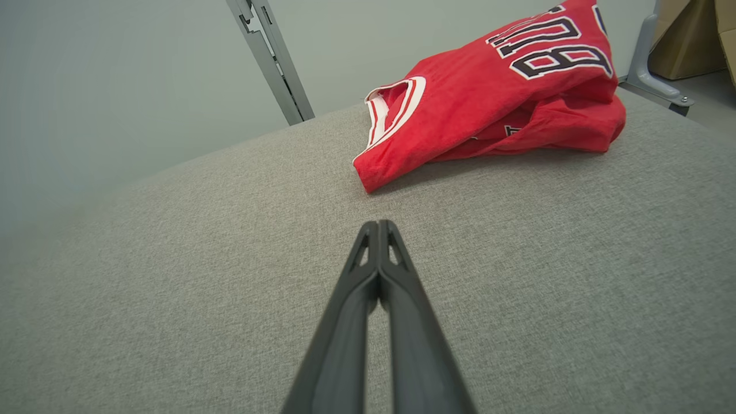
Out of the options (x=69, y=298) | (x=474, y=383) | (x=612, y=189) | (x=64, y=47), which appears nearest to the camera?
(x=474, y=383)

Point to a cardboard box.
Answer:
(698, 38)

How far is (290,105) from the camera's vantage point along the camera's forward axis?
0.690 metres

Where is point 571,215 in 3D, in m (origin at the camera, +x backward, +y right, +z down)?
(-0.187, 0.136, 0.007)

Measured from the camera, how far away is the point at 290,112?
70.0 cm

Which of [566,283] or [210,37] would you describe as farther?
[210,37]

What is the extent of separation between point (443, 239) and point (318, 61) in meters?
0.591

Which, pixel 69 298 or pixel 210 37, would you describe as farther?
pixel 210 37

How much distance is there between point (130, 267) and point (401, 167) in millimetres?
268

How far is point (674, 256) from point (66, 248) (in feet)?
1.845

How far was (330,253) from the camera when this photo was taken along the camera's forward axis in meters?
0.211

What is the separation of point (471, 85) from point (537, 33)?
0.063m

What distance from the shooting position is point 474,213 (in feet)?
0.676

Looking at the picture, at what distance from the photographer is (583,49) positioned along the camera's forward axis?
0.196 m

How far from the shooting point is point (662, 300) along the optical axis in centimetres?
13.8

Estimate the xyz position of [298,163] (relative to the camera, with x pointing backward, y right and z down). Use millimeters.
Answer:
(-318, -77, -46)

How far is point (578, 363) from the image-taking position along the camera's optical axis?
0.131 metres

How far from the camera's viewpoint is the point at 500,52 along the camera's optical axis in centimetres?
22.3
